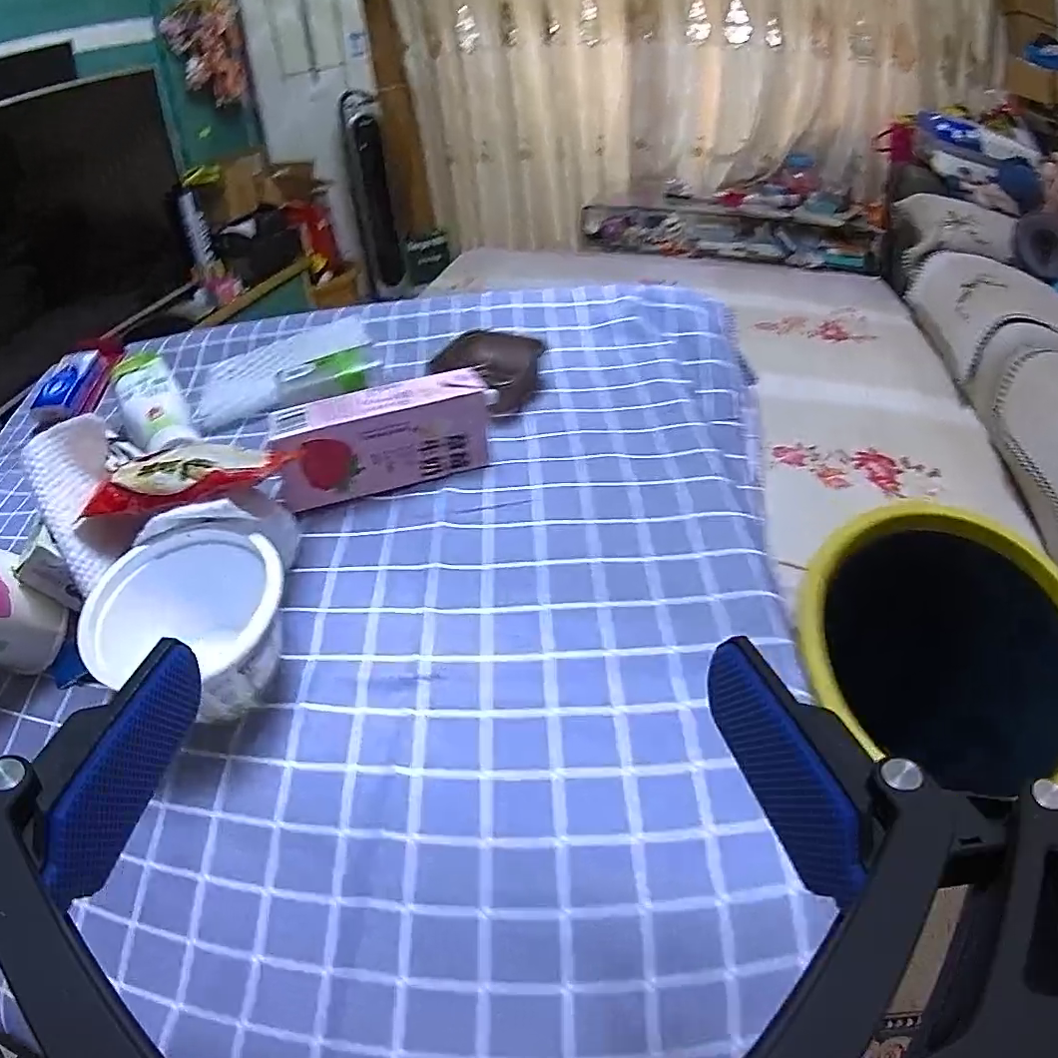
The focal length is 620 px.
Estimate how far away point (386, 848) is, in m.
0.19
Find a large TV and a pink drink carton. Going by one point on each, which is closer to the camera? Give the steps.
Large TV: pixel (1, 237), depth ~ 127.2 cm
Pink drink carton: pixel (378, 439), depth ~ 33.0 cm
Comparison: 33.0 < 127.2
Closer: pink drink carton
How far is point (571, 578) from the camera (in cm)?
28.0
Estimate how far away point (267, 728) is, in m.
0.23
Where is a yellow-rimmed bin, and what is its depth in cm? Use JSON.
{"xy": [944, 638], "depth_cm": 33.3}
